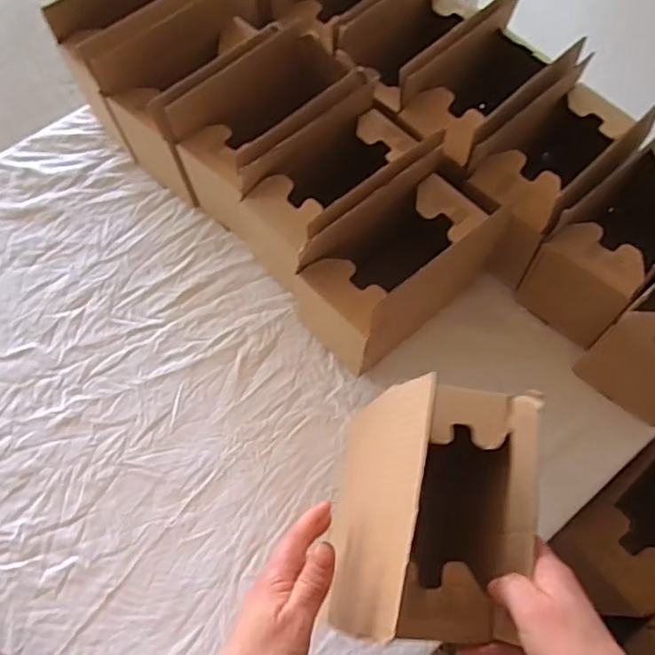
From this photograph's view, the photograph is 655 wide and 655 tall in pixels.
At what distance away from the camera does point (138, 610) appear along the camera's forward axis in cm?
61.2

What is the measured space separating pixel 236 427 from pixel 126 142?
1.371 ft

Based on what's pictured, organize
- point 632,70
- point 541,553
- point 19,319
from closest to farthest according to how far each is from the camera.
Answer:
point 541,553
point 19,319
point 632,70

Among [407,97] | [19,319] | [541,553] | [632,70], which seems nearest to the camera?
[541,553]

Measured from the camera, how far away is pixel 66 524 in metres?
0.647

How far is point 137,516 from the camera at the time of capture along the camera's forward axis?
2.129 feet

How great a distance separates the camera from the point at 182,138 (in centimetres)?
67.4

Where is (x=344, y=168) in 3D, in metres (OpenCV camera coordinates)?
(0.019, -0.179, 0.673)

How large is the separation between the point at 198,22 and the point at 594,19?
712 millimetres

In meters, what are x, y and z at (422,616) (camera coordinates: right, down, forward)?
(0.068, 0.207, 0.430)

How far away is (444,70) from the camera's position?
25.72 inches

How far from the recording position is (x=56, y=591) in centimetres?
61.8

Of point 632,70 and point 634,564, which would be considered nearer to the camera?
point 634,564

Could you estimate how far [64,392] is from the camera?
706mm

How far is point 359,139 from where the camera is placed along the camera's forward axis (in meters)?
0.665

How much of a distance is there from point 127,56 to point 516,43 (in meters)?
0.454

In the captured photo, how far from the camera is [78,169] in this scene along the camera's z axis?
83.2 cm

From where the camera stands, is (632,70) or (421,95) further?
(632,70)

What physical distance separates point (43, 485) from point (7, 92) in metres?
1.454

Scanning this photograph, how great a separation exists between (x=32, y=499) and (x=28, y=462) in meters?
0.040

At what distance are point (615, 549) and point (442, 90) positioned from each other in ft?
1.850

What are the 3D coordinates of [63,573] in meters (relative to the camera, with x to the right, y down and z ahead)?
(-0.275, 0.256, 0.624)

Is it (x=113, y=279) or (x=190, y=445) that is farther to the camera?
(x=113, y=279)
